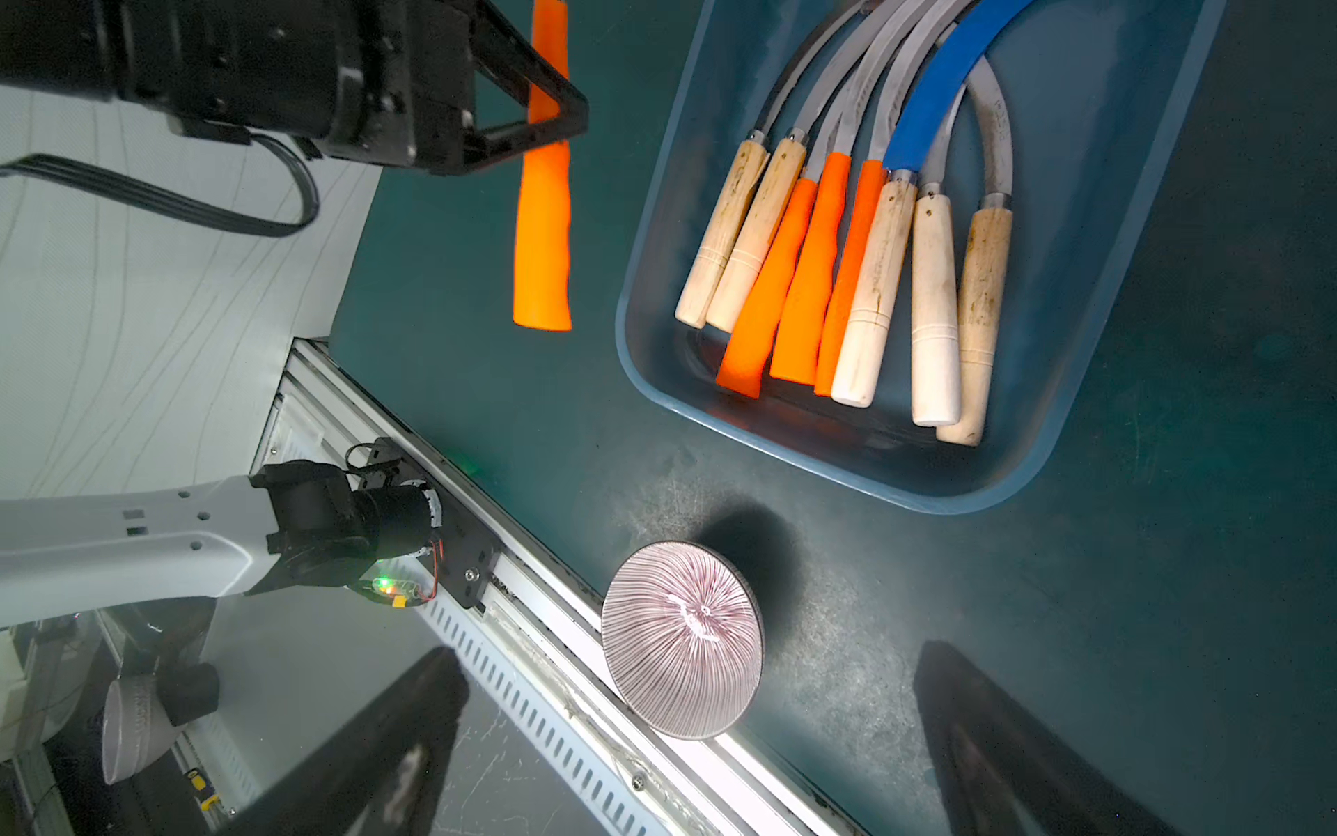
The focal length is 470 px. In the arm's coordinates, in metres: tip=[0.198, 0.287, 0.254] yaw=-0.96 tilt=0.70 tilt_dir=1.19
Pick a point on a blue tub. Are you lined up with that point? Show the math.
Blue tub: pixel (1097, 65)
Going straight down, the gripper lands at: (831, 531)
Gap right in the image ≈ 0.154 m
Gap up in the image ≈ 0.255 m
Image right, in the arm's axes = (cos(yaw), sin(yaw)) = (cos(-0.96), sin(-0.96)) = (0.574, -0.819)
Image up, in the arm's axes = (-sin(yaw), cos(yaw)) = (0.819, 0.574)
Move = gap right × image right + gap up × image up = 0.154 × (0.574, -0.819) + 0.255 × (0.819, 0.574) = (0.297, 0.020) m
New position = tip + move = (0.198, 0.287) + (0.297, 0.020) = (0.495, 0.307) m
Length of the move = √(0.297² + 0.020²) = 0.298 m
Lined up (within 0.02 m)? 0.298 ≥ 0.02, so no
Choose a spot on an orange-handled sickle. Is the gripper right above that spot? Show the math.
Orange-handled sickle: pixel (759, 318)
Going straight down, the gripper lands at: (831, 531)
Gap right in the image ≈ -0.039 m
Gap up in the image ≈ 0.134 m
Image right, in the arm's axes = (cos(yaw), sin(yaw)) = (cos(-0.96), sin(-0.96)) = (0.574, -0.819)
Image up, in the arm's axes = (-sin(yaw), cos(yaw)) = (0.819, 0.574)
Move = gap right × image right + gap up × image up = -0.039 × (0.574, -0.819) + 0.134 × (0.819, 0.574) = (0.087, 0.109) m
New position = tip + move = (0.198, 0.287) + (0.087, 0.109) = (0.285, 0.396) m
Length of the move = √(0.087² + 0.109²) = 0.139 m
Lined up (within 0.02 m)? 0.139 ≥ 0.02, so no
